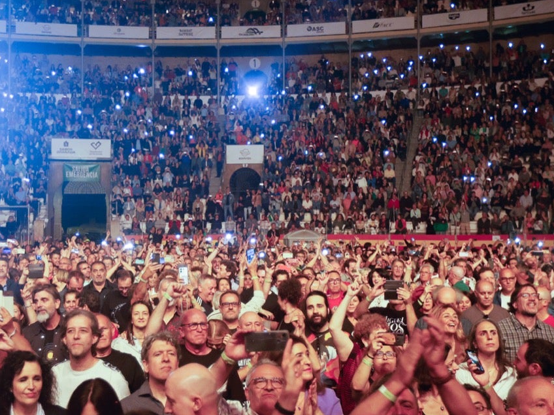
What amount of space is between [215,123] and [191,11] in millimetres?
7636

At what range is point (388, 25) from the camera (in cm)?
3864

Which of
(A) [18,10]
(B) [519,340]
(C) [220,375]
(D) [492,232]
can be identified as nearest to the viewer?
(C) [220,375]

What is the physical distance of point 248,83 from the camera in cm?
4151

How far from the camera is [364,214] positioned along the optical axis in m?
30.8

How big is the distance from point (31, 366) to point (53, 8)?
38646mm

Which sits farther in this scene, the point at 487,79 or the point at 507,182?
the point at 487,79

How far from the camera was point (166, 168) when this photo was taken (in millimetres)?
35104

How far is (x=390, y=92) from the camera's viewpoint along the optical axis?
1481 inches

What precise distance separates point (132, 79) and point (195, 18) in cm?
432

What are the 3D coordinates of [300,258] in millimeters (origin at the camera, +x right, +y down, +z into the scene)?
(450, 1013, 16573)

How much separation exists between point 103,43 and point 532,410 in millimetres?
37389

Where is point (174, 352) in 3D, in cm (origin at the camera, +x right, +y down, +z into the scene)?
(-67, 94, 541)

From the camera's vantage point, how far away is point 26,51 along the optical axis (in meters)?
41.7

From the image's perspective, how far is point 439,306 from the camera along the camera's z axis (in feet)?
23.6

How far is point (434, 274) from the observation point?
13.4 meters

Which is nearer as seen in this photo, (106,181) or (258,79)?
(106,181)

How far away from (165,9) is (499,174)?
1936cm

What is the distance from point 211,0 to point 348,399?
40078 millimetres

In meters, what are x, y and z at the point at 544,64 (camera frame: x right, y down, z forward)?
(11.22, -6.00, 36.25)

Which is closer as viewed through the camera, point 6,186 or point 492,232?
point 492,232

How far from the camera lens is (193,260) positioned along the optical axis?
14.9m

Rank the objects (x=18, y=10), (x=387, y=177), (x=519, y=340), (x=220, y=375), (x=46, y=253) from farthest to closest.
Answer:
(x=18, y=10) > (x=387, y=177) > (x=46, y=253) > (x=519, y=340) > (x=220, y=375)
